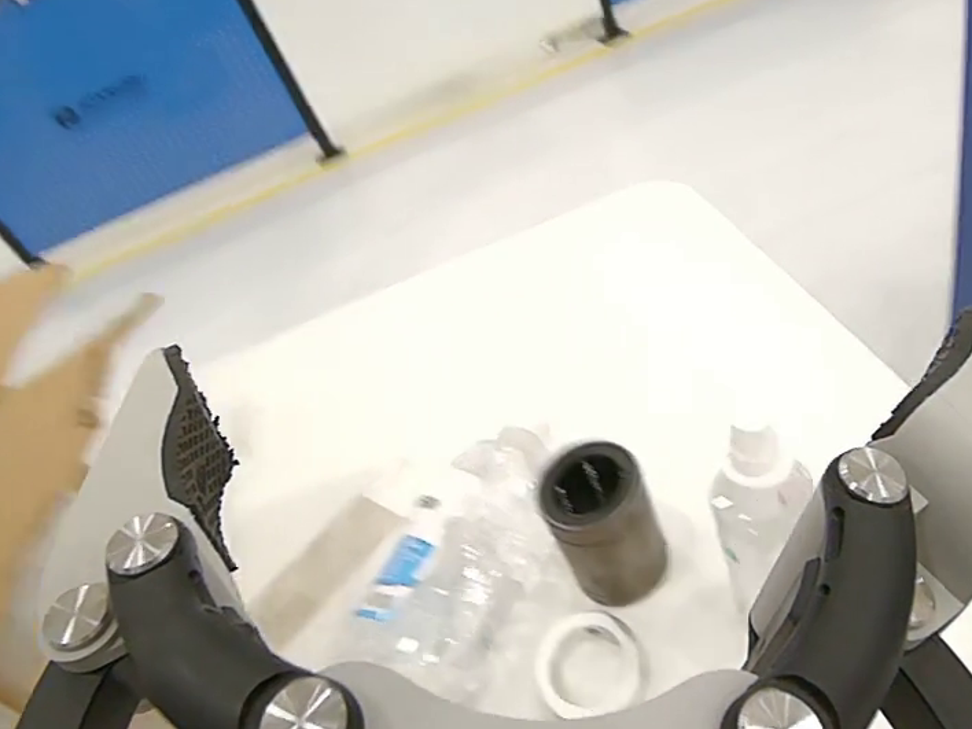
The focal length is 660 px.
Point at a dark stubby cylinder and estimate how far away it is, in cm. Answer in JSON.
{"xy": [607, 529], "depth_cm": 28.3}
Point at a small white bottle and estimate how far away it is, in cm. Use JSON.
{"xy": [755, 500], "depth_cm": 24.0}
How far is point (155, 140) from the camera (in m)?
2.812
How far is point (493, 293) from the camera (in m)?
0.579
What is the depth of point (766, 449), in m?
0.234
